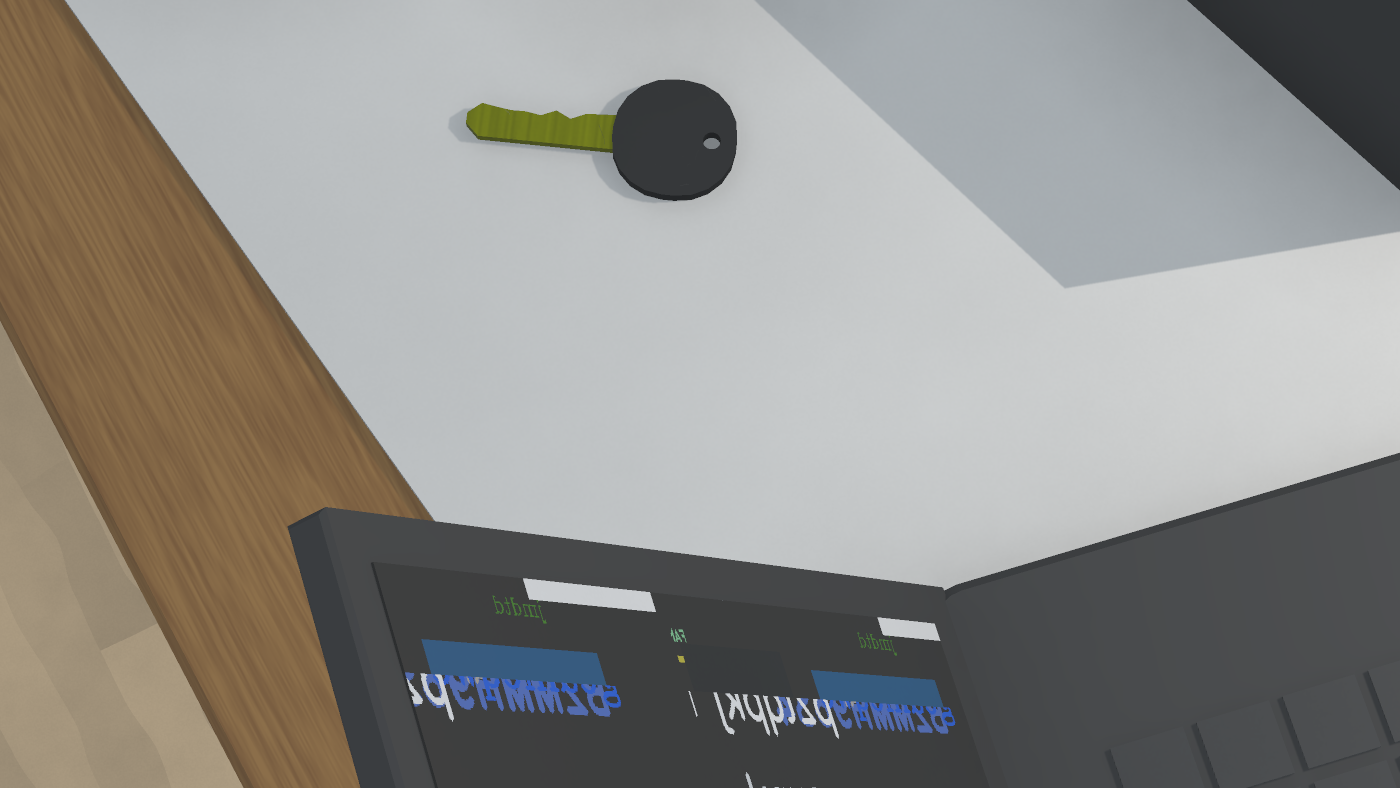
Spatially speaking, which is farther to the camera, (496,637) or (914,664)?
(914,664)

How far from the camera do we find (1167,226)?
0.762 metres

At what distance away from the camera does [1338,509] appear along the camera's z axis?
28.75 inches

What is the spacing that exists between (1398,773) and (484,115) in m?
0.245

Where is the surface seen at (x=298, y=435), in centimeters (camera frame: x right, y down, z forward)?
(-8.7, 0.9, 74.9)

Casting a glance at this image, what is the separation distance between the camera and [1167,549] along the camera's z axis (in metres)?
0.727

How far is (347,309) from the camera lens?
756mm

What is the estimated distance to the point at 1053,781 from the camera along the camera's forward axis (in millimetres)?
712

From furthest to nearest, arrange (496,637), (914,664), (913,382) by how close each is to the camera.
(913,382), (914,664), (496,637)

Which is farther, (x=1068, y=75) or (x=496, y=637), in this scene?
(x=1068, y=75)

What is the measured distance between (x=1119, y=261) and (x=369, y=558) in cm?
26.3

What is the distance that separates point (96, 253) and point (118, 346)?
2.3 cm

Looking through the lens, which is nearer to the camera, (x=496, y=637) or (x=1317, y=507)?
(x=496, y=637)

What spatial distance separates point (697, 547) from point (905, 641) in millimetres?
61

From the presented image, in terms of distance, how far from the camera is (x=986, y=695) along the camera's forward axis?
717 mm

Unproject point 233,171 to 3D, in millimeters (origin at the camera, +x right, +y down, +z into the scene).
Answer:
(-104, -49, 765)

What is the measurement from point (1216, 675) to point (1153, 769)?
0.025m

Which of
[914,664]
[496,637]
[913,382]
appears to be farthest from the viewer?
[913,382]

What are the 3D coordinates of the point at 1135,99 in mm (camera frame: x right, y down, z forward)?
(98, -66, 772)

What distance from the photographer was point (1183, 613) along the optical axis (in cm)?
72.3

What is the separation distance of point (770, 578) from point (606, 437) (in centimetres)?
9.6

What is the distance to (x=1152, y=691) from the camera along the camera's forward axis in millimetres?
718

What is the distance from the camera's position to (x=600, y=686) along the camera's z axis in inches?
23.22
